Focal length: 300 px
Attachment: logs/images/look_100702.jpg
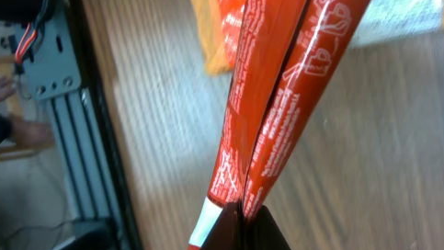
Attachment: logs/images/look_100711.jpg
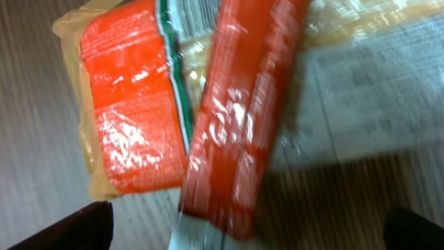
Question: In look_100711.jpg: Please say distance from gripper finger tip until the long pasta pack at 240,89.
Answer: around 0.042m

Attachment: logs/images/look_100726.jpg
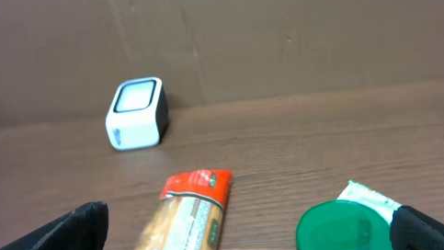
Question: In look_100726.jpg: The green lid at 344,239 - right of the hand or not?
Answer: yes

